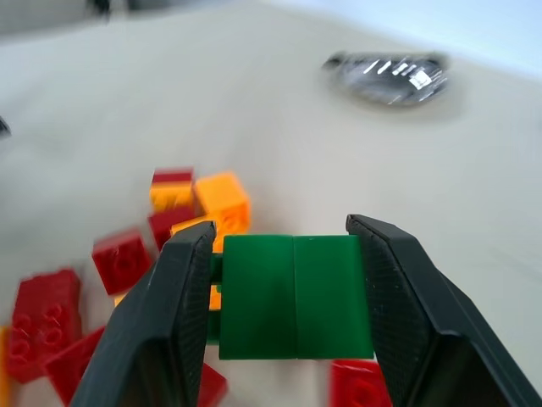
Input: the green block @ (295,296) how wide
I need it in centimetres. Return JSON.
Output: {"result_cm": 3.7}
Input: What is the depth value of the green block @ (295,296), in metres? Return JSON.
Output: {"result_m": 0.085}
